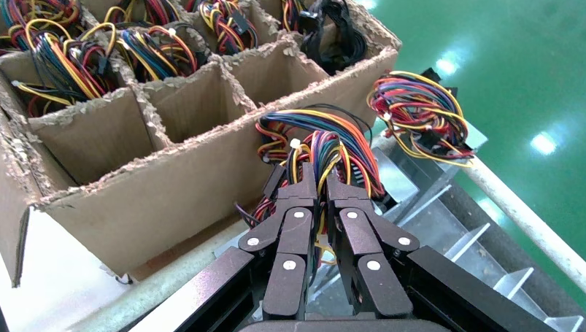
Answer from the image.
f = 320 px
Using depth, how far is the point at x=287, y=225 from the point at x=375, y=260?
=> 3.2 centimeters
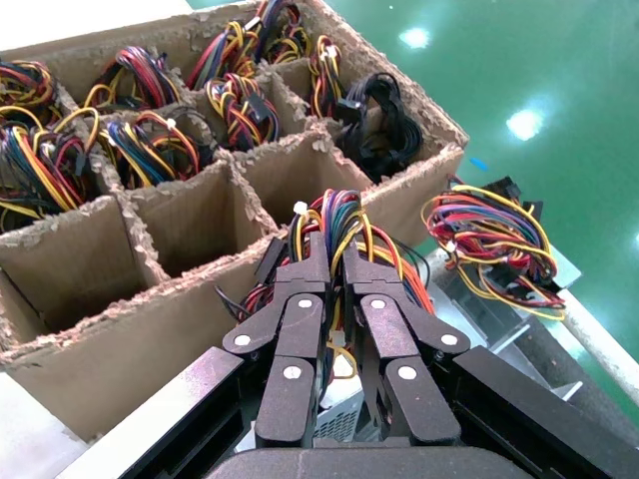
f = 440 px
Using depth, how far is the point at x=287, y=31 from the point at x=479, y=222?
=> 29.1 centimeters
